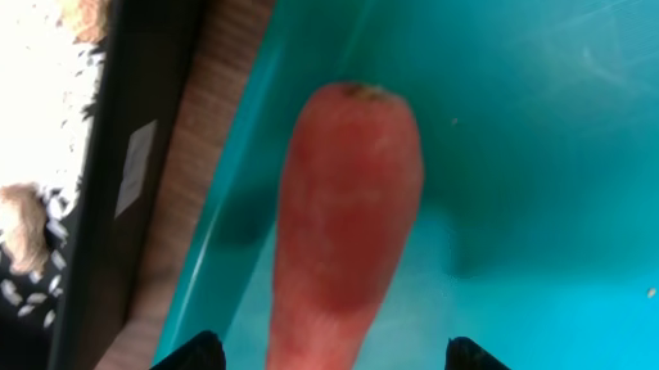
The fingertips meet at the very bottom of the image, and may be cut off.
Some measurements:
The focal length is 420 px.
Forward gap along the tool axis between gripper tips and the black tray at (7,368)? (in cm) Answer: 2.9 cm
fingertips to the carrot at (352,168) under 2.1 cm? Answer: nope
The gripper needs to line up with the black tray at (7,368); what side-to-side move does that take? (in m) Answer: 0.109 m to the left
